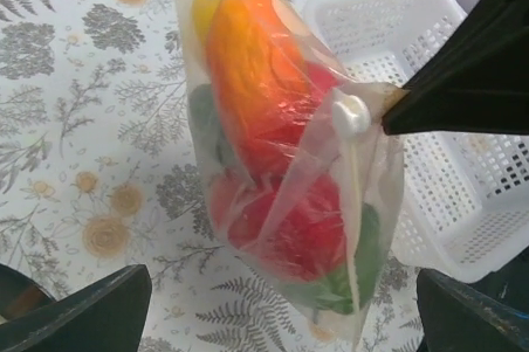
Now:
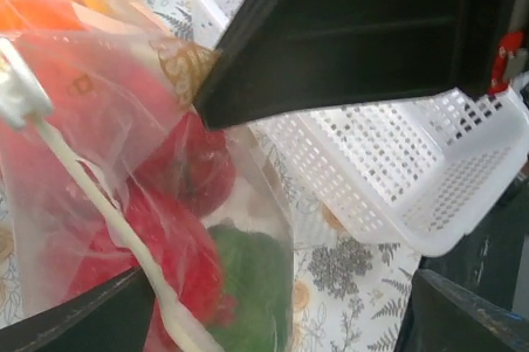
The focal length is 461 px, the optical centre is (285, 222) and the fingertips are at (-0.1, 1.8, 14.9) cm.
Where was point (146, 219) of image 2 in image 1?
[317, 196]
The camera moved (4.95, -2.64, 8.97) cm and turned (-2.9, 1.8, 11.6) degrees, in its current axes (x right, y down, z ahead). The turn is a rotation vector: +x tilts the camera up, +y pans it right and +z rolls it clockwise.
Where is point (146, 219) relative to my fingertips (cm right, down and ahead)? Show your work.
Same point in image 1: (317, 196)
Lens distortion: small
Without the rotation = (317, 196) rotated by (2.9, -1.8, -11.6) degrees = (294, 168)
Shift in x = 294 - 146 = 148 px
Pixels from centre = 294 - 285 = 9 px
Depth = (focal length · move right - pixels from centre · move ahead) / shift = (461 · 4.95 - 9 · 8.97) / 148 = (2281.95 - 80.73) / 148 = 2201.22 / 148 = 14.9 cm
Right of the camera = (x - centre x) · depth / focal length = (146 - 285) · 14.9 / 461 = -4.5 cm
Down from the camera = (y - centre y) · depth / focal length = (219 - 222) · 14.9 / 461 = -0.1 cm
Offset = (right, down, depth) - fingertips = (-4.5, -0.1, 14.9) - (-0.1, 1.8, 14.9) = (-4.4, -1.9, 0.0) cm
Between the fingers? maybe
